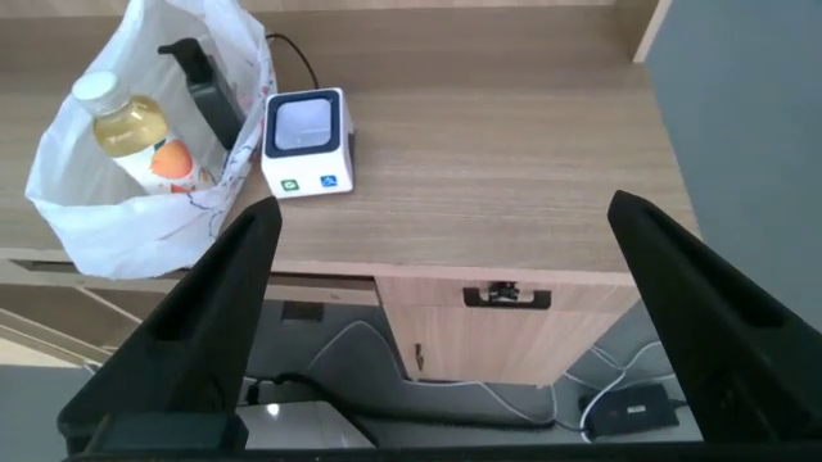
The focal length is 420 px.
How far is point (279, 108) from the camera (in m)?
0.49
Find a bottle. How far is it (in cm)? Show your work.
Location: (135, 136)
Endpoints: (112, 157), (165, 117)
Size in pixels = sqrt((165 - 112)^2 + (157 - 117)^2) = 66 px
Physical size: about 6.1 cm
Depth = focal length * physical size / size in pixels = 420 * 6.1 / 66 = 38.8 cm
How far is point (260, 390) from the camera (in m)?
1.08
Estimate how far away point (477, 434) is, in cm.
99.3
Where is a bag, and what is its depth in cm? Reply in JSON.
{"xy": [132, 235], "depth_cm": 40.9}
